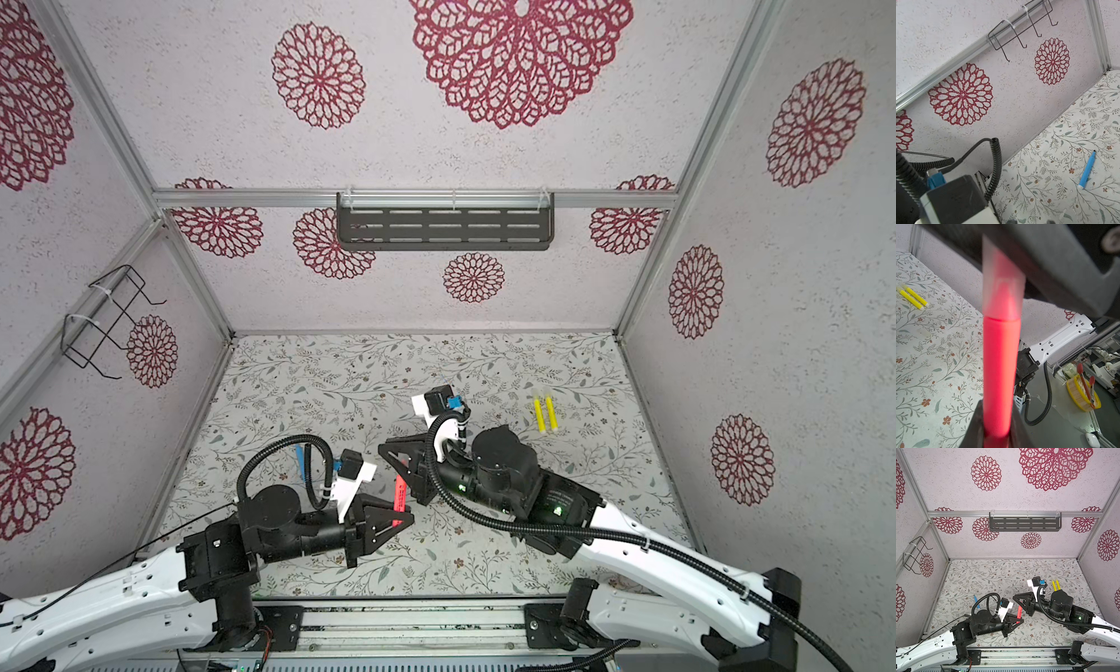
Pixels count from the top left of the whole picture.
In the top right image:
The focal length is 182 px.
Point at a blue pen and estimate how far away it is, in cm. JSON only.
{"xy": [1087, 170], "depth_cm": 50.2}
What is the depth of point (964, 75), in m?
0.605
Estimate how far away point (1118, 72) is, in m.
0.767
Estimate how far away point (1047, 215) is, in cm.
47.8
